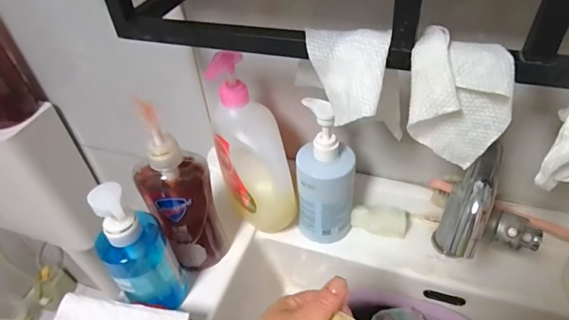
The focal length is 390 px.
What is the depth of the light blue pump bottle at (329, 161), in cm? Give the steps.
Opposite edges: (325, 100), (325, 243)
Actual size ≈ 18.1 cm
Size in the image = 243 - 100 = 143 px
Distance from the camera = focal length × actual size / size in the image = 390 × 18.1 / 143 = 49.4 cm
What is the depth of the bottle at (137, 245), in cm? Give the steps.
Opposite edges: (102, 183), (169, 309)
Actual size ≈ 15.7 cm
Size in the image = √((169 - 102)² + (309 - 183)²) = 143 px
Distance from the camera = focal length × actual size / size in the image = 390 × 15.7 / 143 = 42.8 cm
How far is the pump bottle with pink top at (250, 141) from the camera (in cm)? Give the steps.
Opposite edges: (224, 50), (271, 233)
Actual size ≈ 24.5 cm
Size in the image = √((271 - 224)² + (233 - 50)²) = 189 px
Distance from the camera = focal length × actual size / size in the image = 390 × 24.5 / 189 = 50.6 cm
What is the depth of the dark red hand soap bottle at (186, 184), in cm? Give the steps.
Opposite edges: (134, 97), (222, 258)
Actual size ≈ 21.4 cm
Size in the image = √((222 - 134)² + (258 - 97)²) = 183 px
Distance from the camera = focal length × actual size / size in the image = 390 × 21.4 / 183 = 45.6 cm
